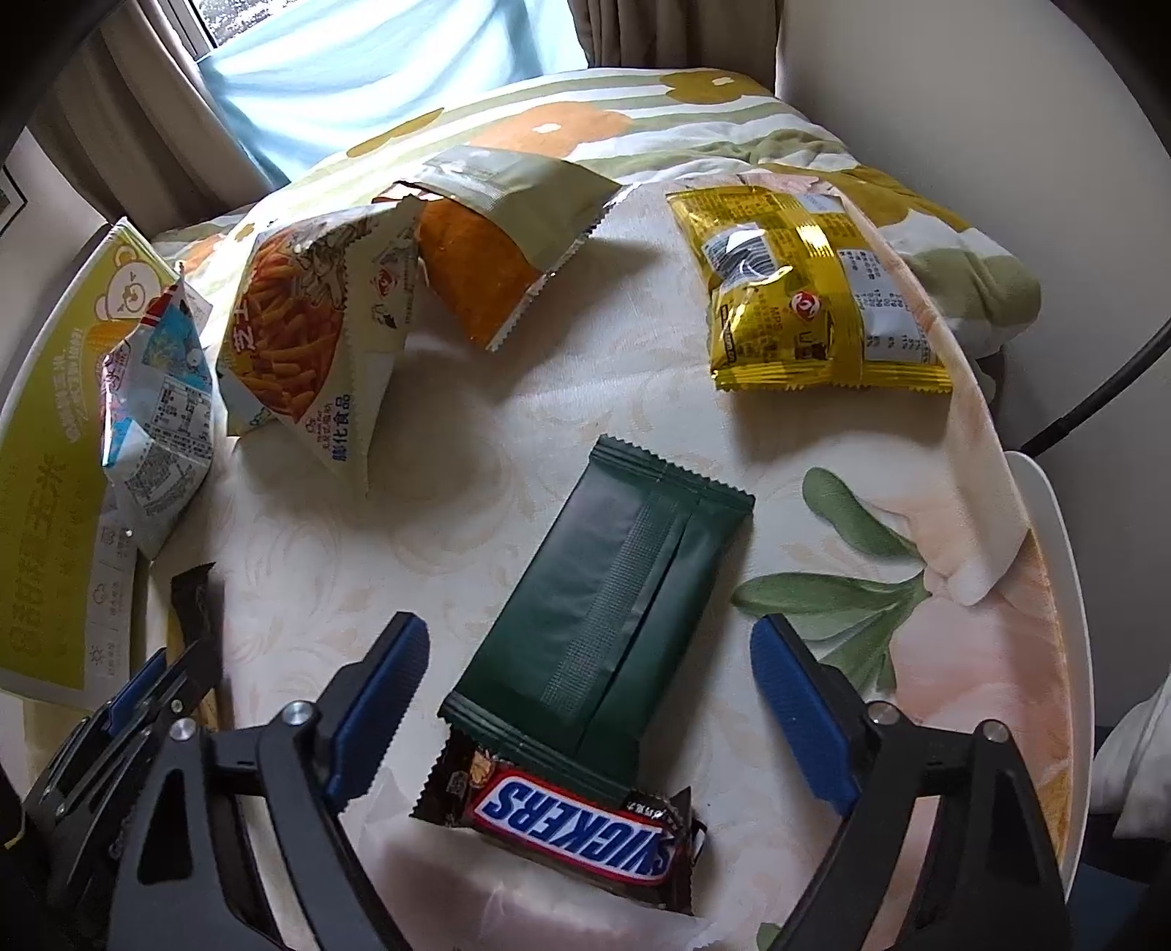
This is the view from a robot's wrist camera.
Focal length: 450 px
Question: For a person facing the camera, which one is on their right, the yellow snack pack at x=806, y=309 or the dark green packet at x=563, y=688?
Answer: The dark green packet

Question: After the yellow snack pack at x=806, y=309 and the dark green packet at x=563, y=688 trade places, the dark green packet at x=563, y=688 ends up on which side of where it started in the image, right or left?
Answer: Right

